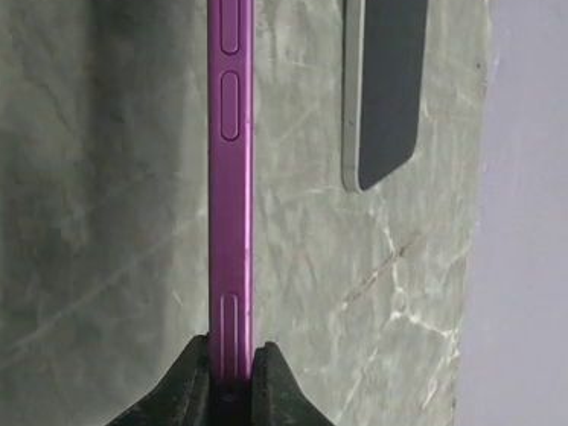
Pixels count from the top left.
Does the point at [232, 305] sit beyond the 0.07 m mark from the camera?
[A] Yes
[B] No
A
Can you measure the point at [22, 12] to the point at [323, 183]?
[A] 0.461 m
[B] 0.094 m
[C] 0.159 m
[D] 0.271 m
C
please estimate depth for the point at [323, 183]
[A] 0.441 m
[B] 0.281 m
B
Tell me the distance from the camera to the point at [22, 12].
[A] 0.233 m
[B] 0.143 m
B
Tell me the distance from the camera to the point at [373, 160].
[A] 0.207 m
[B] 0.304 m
B
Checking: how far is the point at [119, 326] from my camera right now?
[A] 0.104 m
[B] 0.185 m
B
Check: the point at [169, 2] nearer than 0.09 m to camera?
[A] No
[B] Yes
A
